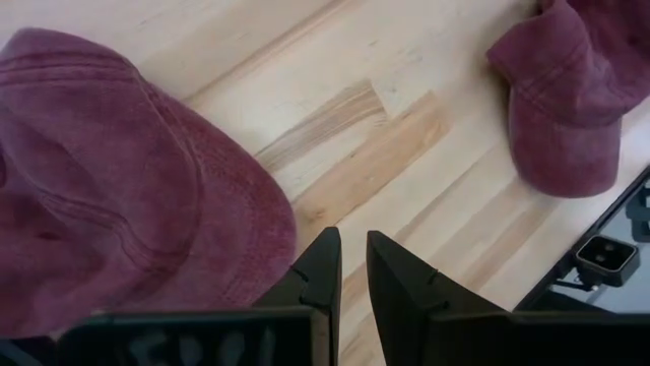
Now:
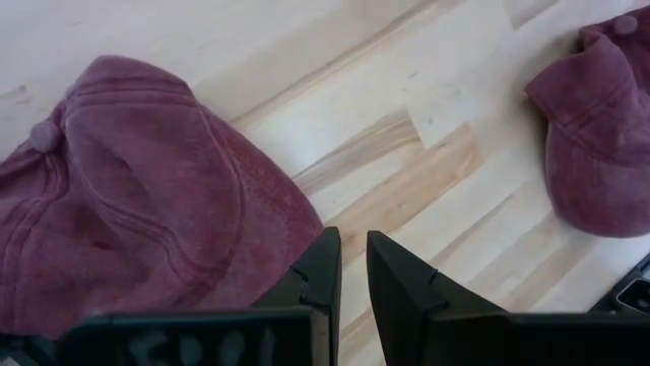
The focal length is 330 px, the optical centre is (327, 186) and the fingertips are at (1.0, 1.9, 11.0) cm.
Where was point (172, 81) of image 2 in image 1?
[104, 56]
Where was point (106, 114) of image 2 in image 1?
[33, 93]
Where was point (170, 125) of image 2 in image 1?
[108, 104]
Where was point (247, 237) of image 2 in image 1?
[207, 218]
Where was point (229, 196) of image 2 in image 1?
[183, 177]
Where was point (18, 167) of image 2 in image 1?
out of view
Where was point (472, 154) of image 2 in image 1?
[438, 122]
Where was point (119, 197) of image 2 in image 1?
[60, 184]
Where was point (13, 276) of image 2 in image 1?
out of view
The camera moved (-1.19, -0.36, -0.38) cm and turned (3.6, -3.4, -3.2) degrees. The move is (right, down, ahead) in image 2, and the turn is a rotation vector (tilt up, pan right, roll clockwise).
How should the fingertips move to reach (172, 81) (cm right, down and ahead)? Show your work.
Match in image 1: (104, 56)
Lens distortion: small
With the camera's turn undone = (104, 56) rotated by (-3.6, 3.4, 3.2) degrees = (143, 73)
Shift in x = 143 - 172 = -29 px
Pixels from centre = 143 - 327 = -184 px
Depth = (focal length * move right - pixels from centre * move ahead) / shift = (330 * (-1.19) - (-184) * (-0.38)) / (-29) = (-392.7 - 69.92) / (-29) = -462.62 / (-29) = 16.0 cm
Right of the camera = (x - centre x) * depth / focal length = (172 - 327) * 16.0 / 330 = -7.5 cm
Down from the camera = (y - centre y) * depth / focal length = (81 - 186) * 16.0 / 330 = -5.1 cm
From the fingertips = (right, down, depth) - fingertips = (-7.5, -5.1, 16.0) - (1.0, 1.9, 11.0) = (-8.5, -7.0, 5.0) cm
Between the fingers? no
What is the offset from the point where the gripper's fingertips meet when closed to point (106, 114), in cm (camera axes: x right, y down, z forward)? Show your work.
Match in image 1: (33, 93)
Lens distortion: small
With the camera's turn undone = (33, 93) rotated by (-3.6, 3.4, 3.2) degrees = (75, 104)
Shift in x = 75 - 106 = -31 px
Pixels from centre = 75 - 327 = -252 px
Depth = (focal length * move right - pixels from centre * move ahead) / shift = (330 * (-1.19) - (-252) * (-0.38)) / (-31) = (-392.7 - 95.76) / (-31) = -488.46 / (-31) = 15.8 cm
Right of the camera ~ -10.8 cm
Down from the camera ~ -3.5 cm
From the fingertips = (right, down, depth) - fingertips = (-10.8, -3.5, 15.8) - (1.0, 1.9, 11.0) = (-11.8, -5.4, 4.8) cm
Between the fingers? no
